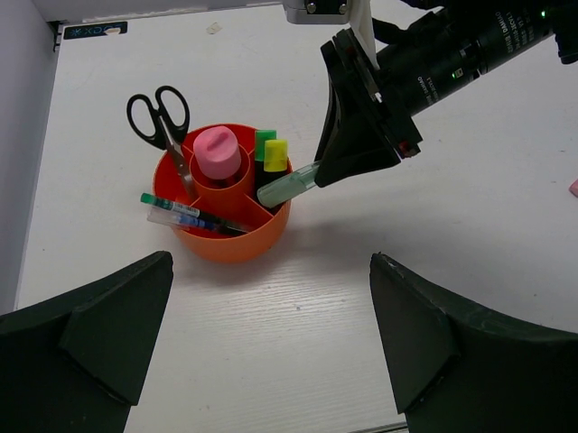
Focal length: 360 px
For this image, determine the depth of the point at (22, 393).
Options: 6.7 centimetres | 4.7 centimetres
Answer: 6.7 centimetres
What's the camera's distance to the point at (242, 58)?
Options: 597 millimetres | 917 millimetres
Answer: 597 millimetres
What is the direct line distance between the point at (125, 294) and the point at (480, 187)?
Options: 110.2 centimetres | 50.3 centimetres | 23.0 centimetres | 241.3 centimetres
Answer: 50.3 centimetres
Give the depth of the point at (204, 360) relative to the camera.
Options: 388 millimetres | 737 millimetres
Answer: 388 millimetres
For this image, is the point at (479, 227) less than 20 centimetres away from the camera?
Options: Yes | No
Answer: No
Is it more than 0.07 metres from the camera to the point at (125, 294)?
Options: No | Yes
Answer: Yes
